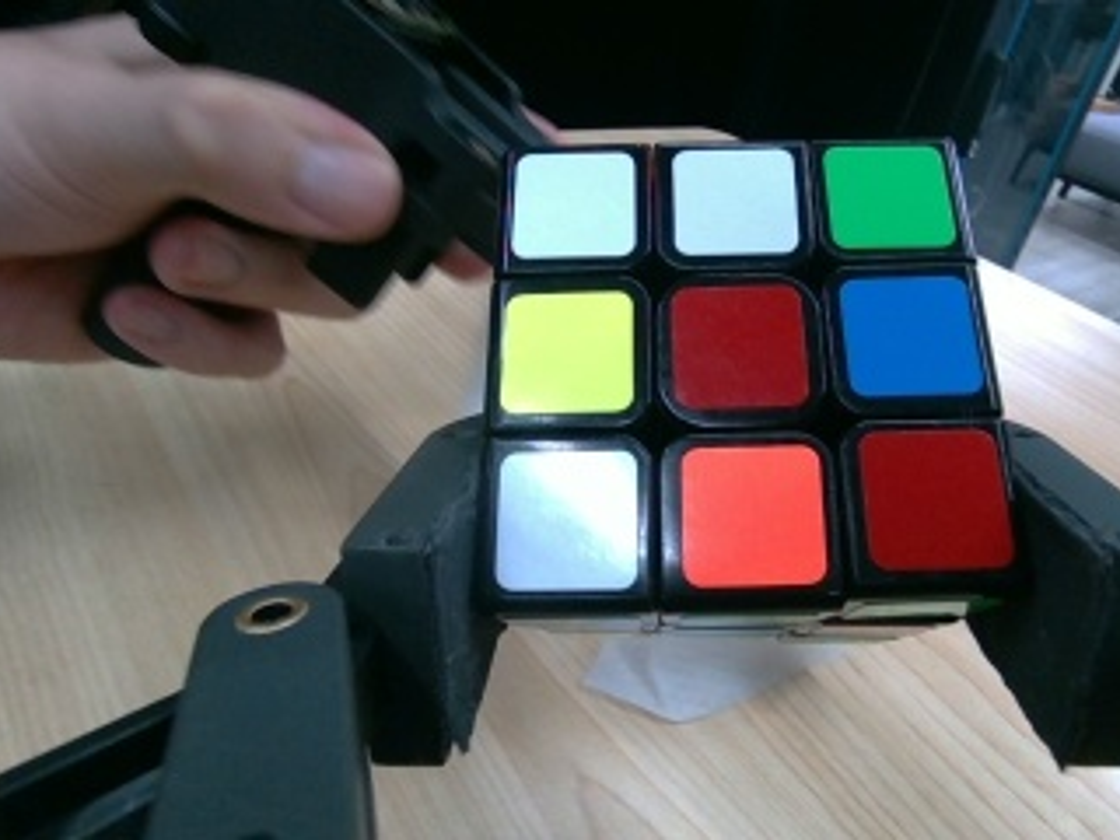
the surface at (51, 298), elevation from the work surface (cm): 7.1
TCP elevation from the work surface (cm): 10.5
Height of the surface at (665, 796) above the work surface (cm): 0.0
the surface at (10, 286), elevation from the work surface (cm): 7.5
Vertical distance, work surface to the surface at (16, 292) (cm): 7.3
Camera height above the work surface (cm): 17.0
